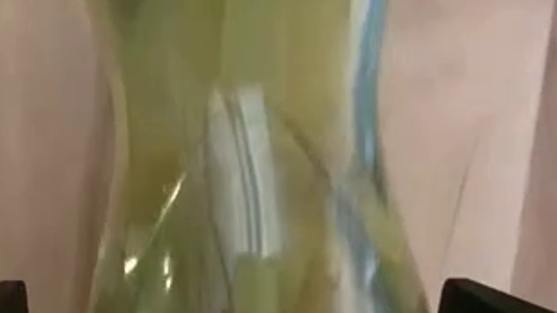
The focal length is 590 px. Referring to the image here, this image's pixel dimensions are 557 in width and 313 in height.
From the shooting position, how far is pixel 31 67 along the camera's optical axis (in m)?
0.131

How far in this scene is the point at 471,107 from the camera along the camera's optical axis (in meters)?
0.143

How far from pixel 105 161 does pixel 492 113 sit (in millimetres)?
89

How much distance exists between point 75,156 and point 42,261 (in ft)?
0.084

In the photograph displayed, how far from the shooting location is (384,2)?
14.1 cm

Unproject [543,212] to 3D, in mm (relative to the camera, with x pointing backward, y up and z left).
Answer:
(-143, -13, -60)

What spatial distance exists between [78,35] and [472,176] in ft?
0.316

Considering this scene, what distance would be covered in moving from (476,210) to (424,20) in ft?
0.148

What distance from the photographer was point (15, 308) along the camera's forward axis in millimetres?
94

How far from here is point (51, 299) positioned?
0.127 metres

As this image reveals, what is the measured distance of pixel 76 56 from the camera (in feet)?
0.435

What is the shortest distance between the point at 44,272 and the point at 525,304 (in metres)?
0.097

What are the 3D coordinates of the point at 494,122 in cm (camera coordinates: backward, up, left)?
(-14.3, 0.7, -4.8)

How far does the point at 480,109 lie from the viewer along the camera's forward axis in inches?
5.63

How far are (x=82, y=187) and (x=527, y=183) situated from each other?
0.102 meters

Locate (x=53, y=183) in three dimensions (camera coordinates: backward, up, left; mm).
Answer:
(-129, -6, 52)

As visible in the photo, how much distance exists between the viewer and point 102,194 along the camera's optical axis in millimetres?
131

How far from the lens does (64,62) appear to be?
13.2 centimetres
